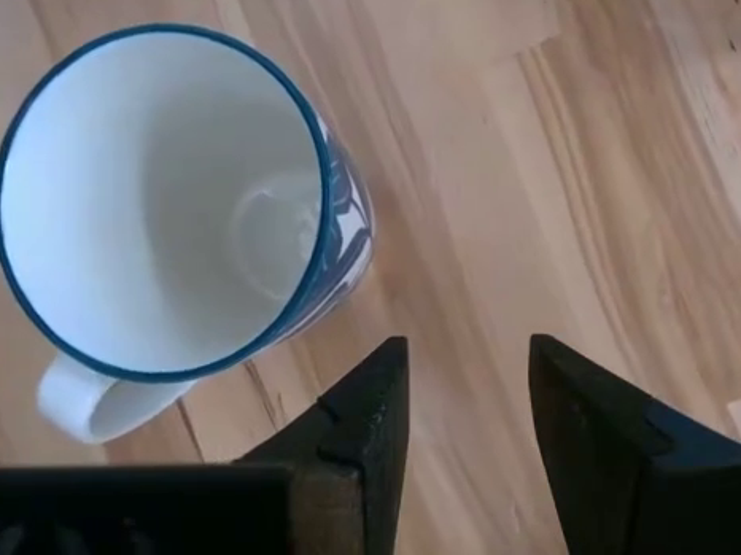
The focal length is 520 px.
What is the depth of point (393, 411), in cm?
7.7
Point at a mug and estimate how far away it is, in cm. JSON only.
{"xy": [185, 223], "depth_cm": 19.0}
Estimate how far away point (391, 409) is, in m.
0.07
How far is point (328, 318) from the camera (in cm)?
22.6
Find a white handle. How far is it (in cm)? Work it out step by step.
Location: (97, 406)
Endpoints: (38, 390), (154, 415)
Span in pixels = √((154 - 38)² + (415 - 390)²) = 119 px
True span ≈ 3.3 cm
Depth = focal length × true span / span in pixels = 520 × 3.3 / 119 = 14.4 cm
